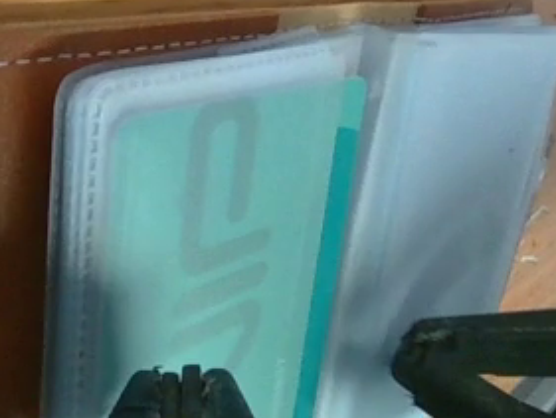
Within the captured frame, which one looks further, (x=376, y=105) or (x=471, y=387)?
(x=471, y=387)

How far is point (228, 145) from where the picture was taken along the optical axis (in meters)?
0.103

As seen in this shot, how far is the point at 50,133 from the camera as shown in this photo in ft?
0.280

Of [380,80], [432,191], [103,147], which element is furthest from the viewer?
[432,191]

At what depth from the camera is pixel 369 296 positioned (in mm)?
150

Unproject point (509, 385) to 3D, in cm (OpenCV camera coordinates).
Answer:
(9.1, 6.9, 33.0)

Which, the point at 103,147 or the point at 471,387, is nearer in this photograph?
the point at 103,147

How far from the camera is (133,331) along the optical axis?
0.327 feet

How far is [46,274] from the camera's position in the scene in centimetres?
9.1

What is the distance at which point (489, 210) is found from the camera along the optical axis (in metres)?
0.181

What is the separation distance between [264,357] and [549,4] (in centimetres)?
14.8

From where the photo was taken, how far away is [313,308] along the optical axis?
0.445ft

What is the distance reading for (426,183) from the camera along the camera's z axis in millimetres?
153

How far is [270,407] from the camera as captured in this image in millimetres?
136

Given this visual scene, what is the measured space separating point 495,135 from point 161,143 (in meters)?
0.098

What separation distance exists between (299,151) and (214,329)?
0.029m

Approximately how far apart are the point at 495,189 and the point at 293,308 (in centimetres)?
7.0

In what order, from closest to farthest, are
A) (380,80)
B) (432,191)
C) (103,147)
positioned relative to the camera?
(103,147) → (380,80) → (432,191)

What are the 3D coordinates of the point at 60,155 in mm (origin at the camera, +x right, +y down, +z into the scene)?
(-24, -6, 85)

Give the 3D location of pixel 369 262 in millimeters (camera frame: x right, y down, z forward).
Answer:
(16, 9, 146)

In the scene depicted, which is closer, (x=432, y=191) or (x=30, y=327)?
(x=30, y=327)

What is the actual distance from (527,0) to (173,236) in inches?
5.70
